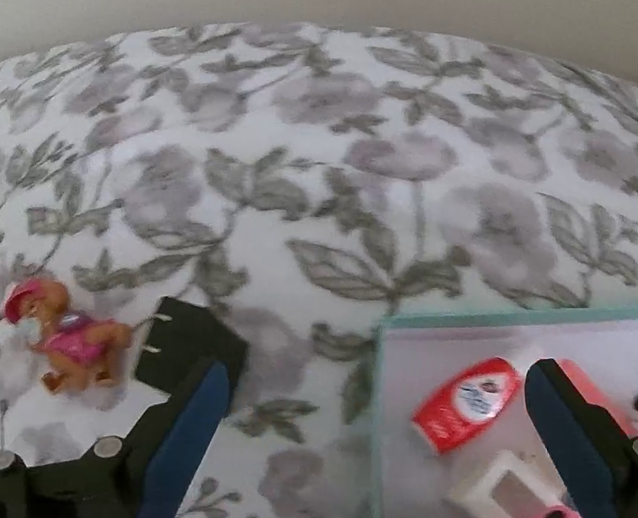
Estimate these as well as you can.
Question: The point at (x=478, y=271) vs the point at (x=522, y=491), which is nearer the lens?
Answer: the point at (x=522, y=491)

Question: dist the point at (x=196, y=139) to the point at (x=463, y=392)?
Answer: 0.225 meters

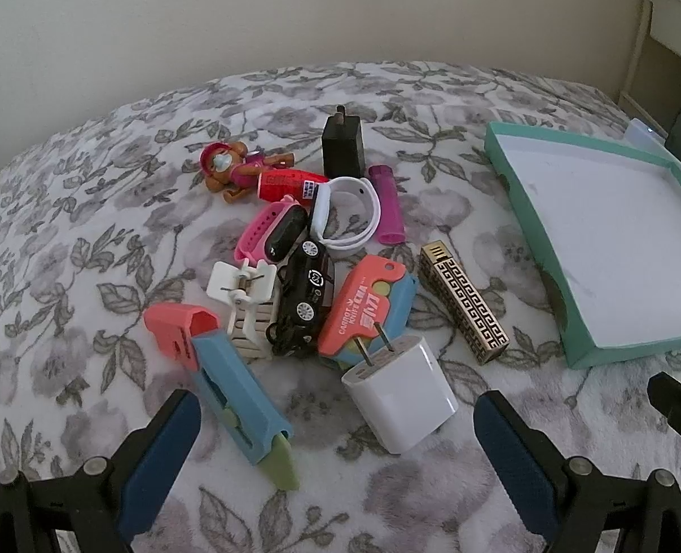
Question: The point at (x=144, y=260) vs the point at (x=511, y=293), which is nearer the lens?
Answer: the point at (x=511, y=293)

Question: dist the point at (x=299, y=343) to the point at (x=144, y=260)?
Answer: 0.165 meters

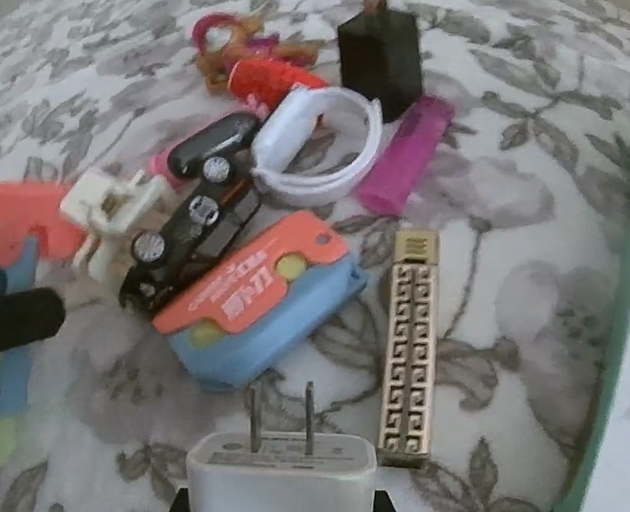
Question: The point at (x=19, y=238) vs the point at (x=264, y=14), which is nearer the lens?
Answer: the point at (x=19, y=238)

Question: dist the point at (x=124, y=126) to the point at (x=219, y=368)?
Answer: 0.192 meters

